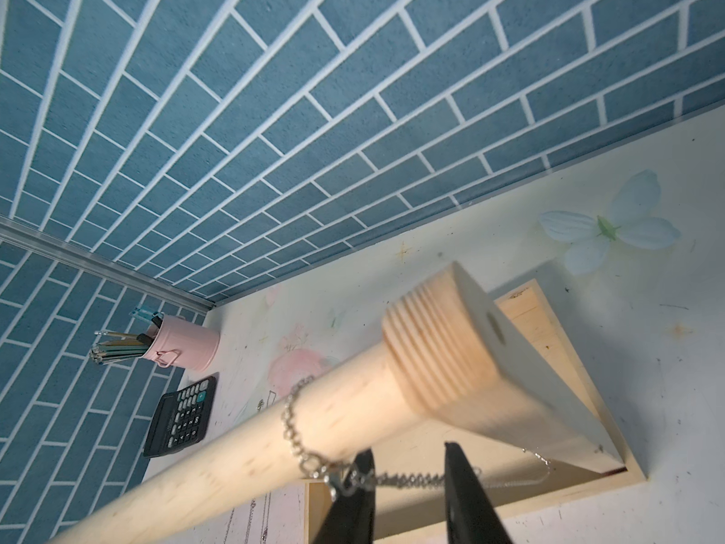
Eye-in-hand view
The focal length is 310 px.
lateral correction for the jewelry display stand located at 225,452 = left
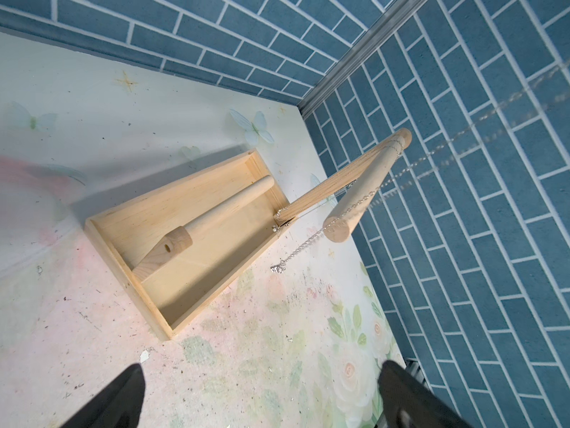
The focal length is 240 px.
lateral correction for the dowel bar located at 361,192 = right
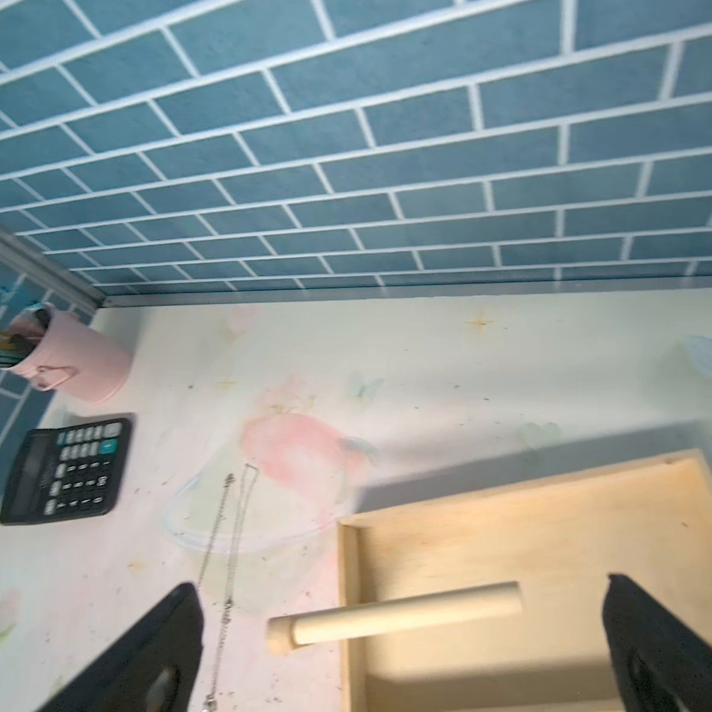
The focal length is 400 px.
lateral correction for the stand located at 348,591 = left
